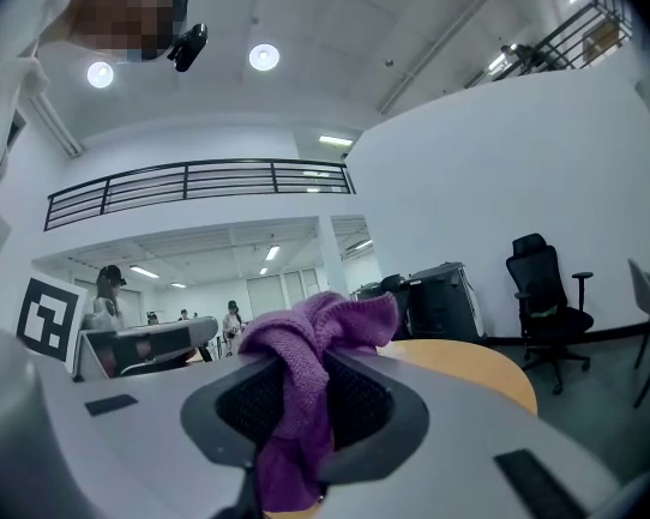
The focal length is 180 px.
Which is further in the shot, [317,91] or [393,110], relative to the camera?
[393,110]

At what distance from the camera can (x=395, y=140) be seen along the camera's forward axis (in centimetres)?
236.7

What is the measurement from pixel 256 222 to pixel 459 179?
277.1 cm

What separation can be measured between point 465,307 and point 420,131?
7.225 feet

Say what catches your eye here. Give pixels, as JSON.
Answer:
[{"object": "cloth", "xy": [305, 394]}]

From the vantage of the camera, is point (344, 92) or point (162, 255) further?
point (344, 92)

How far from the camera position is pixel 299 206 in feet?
9.493

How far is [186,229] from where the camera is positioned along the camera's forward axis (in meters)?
2.157

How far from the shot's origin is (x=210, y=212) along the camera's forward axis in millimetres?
2295

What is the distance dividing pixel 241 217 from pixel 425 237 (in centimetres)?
261.3

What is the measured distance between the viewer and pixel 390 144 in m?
2.459

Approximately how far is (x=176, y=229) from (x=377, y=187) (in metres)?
3.204

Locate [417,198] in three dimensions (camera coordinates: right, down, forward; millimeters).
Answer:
(1273, -825, 2269)

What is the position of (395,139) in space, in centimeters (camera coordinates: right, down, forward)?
(108.5, -179.9, 236.4)

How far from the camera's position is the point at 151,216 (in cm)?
191.9

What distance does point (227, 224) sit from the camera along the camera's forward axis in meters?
2.421

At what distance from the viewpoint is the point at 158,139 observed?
2226mm

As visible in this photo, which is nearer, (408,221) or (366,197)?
(408,221)
